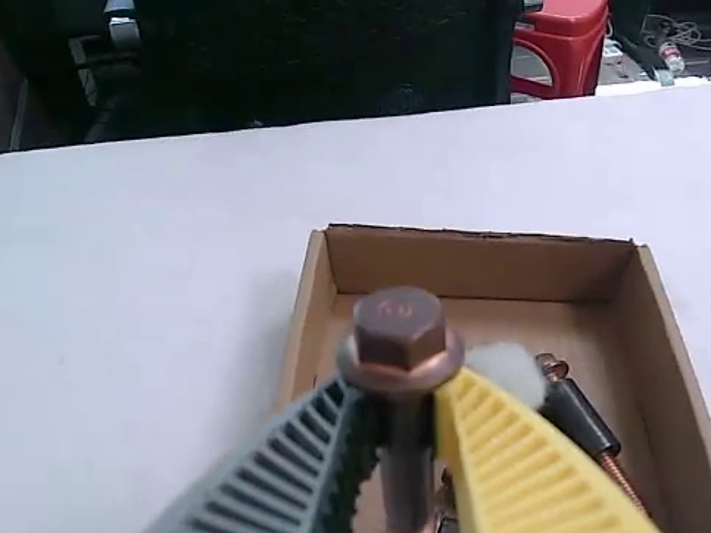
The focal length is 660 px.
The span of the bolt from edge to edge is 1.6 cm.
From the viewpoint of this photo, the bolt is 11.5 cm away.
